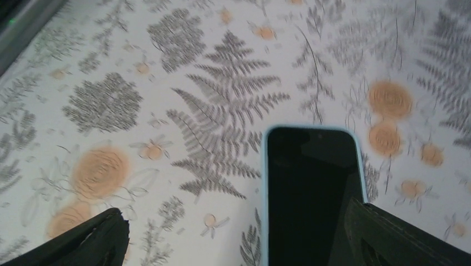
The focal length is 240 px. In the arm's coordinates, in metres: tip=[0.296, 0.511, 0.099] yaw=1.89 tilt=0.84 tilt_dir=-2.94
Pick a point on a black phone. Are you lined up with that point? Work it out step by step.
Black phone: pixel (314, 179)
Going straight down, the gripper lands at: (228, 225)
Gap right in the image ≈ 0.062 m
Gap up in the image ≈ 0.031 m
Image right, in the arm's axes = (cos(yaw), sin(yaw)) = (cos(1.89), sin(1.89)) = (-0.314, 0.949)
Image up, in the arm's axes = (-sin(yaw), cos(yaw)) = (-0.949, -0.314)
Move = gap right * image right + gap up * image up = 0.062 * (-0.314, 0.949) + 0.031 * (-0.949, -0.314) = (-0.049, 0.049) m
Target = tip + move = (0.296, 0.511) + (-0.049, 0.049) = (0.247, 0.560) m
Distance to move = sqrt((-0.049)^2 + 0.049^2) = 0.069 m
Lined up (within 0.02 m)? 0.069 >= 0.02, so no
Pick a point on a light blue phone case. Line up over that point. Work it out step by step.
Light blue phone case: pixel (324, 127)
Going straight down, the gripper lands at: (228, 225)
Gap right in the image ≈ 0.073 m
Gap up in the image ≈ 0.072 m
Image right, in the arm's axes = (cos(yaw), sin(yaw)) = (cos(1.89), sin(1.89)) = (-0.314, 0.949)
Image up, in the arm's axes = (-sin(yaw), cos(yaw)) = (-0.949, -0.314)
Move = gap right * image right + gap up * image up = 0.073 * (-0.314, 0.949) + 0.072 * (-0.949, -0.314) = (-0.091, 0.047) m
Target = tip + move = (0.296, 0.511) + (-0.091, 0.047) = (0.205, 0.558) m
Distance to move = sqrt((-0.091)^2 + 0.047^2) = 0.102 m
Lined up already (within 0.02 m)? 0.102 >= 0.02, so no
